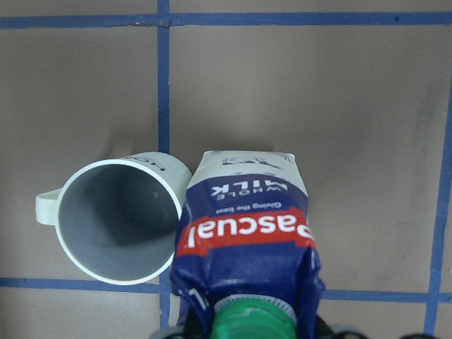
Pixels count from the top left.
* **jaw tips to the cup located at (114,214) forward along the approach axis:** 14.0cm.
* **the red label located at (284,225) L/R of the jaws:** Right.
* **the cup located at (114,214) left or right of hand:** Left.
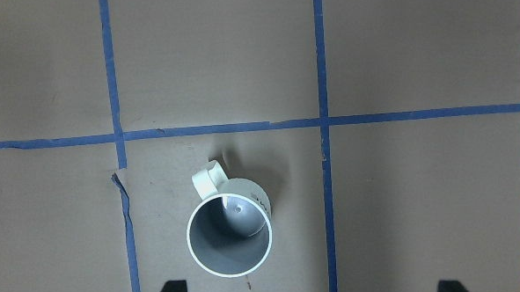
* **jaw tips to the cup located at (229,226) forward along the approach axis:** 31.8cm.
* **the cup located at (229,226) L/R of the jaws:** Left.
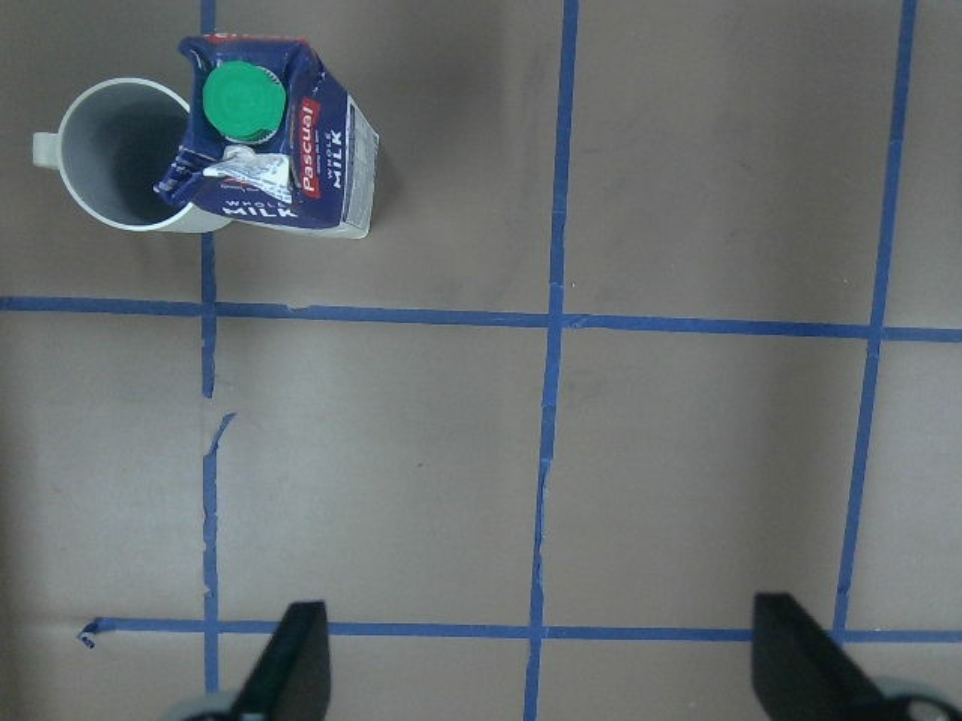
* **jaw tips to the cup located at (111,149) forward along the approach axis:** 28.2cm.
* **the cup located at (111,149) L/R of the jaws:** Left.
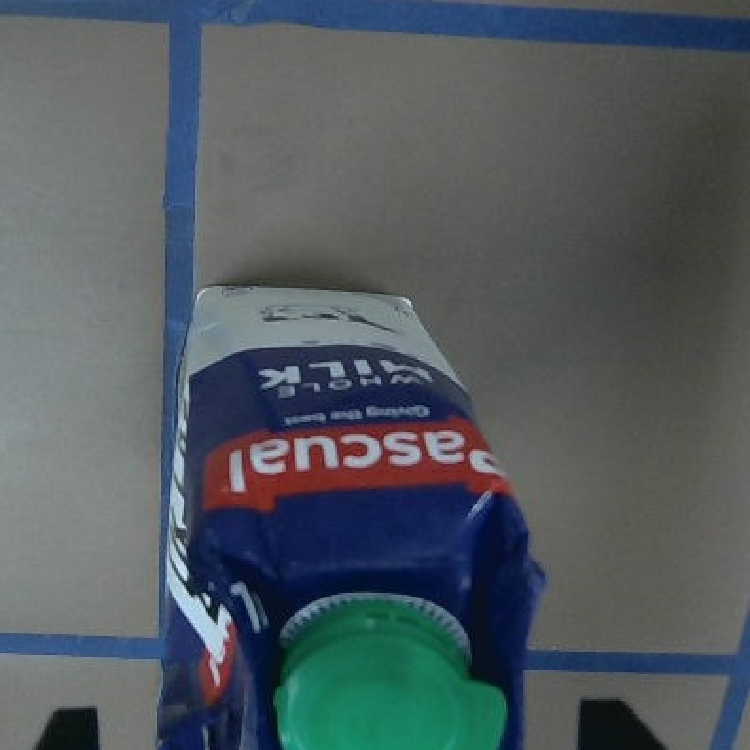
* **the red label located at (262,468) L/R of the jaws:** Left.
